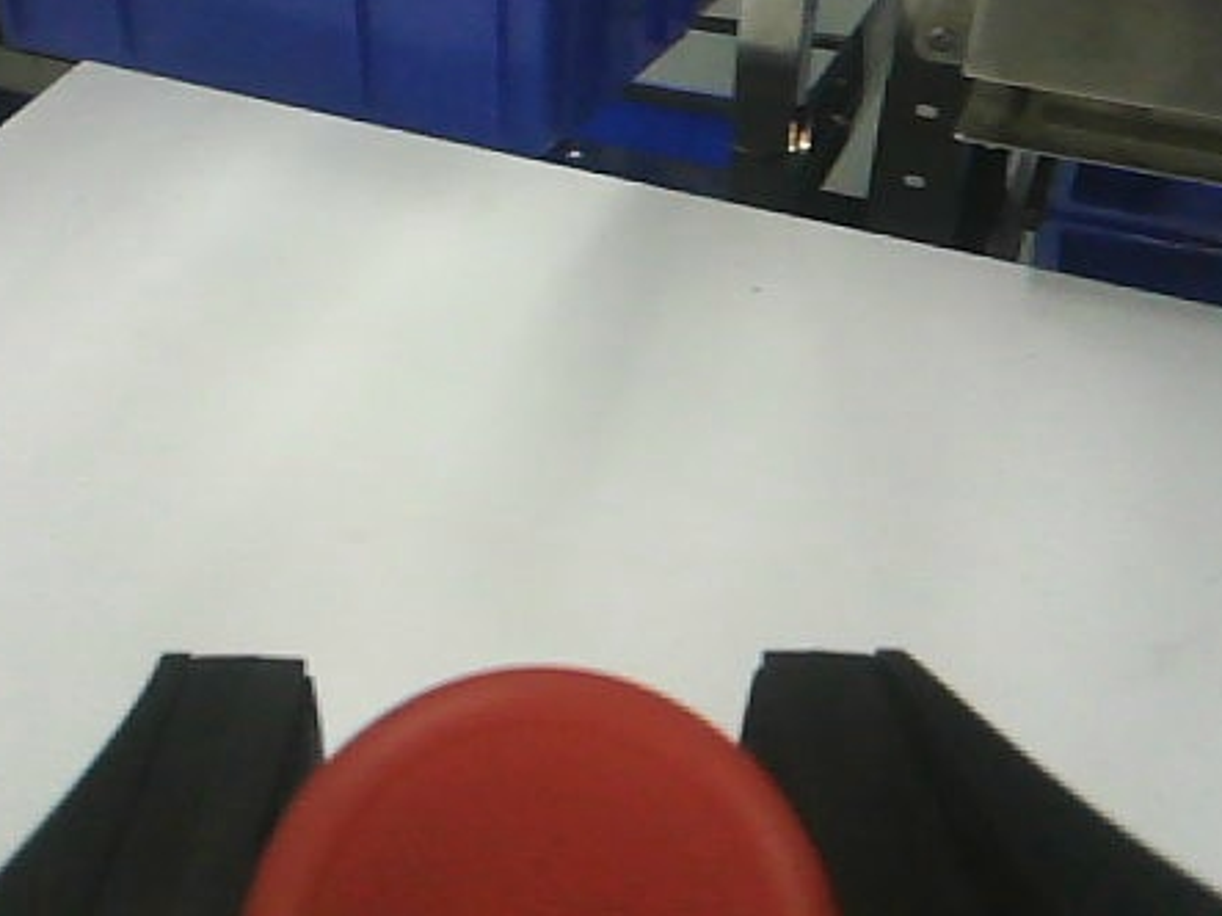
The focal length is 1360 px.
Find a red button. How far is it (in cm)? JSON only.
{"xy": [539, 889], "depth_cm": 8.5}
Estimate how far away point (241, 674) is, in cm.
11.4
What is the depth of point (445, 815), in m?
0.09
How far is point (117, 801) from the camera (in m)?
0.09
